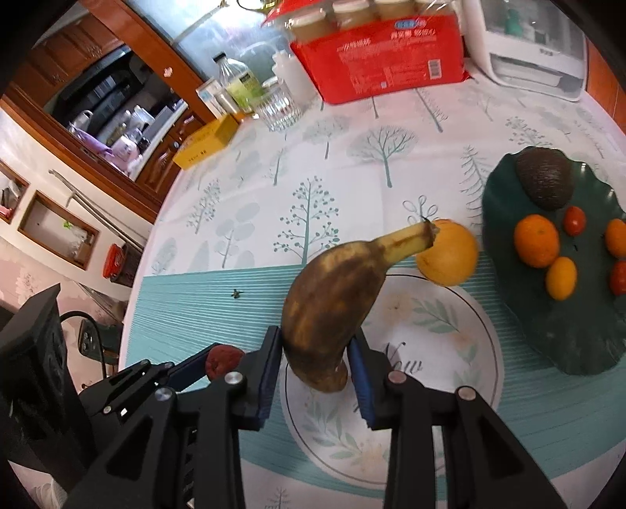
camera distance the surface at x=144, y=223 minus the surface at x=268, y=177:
34 in
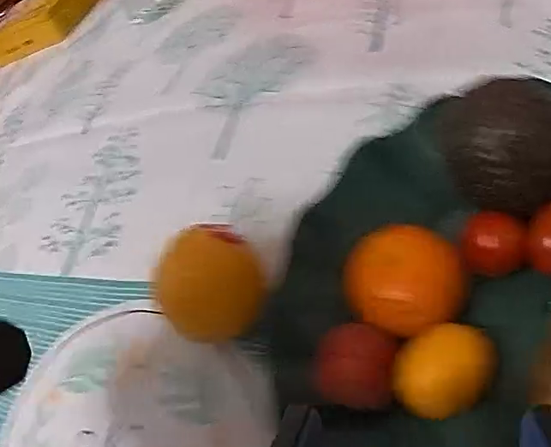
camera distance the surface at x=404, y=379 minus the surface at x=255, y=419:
-2 in
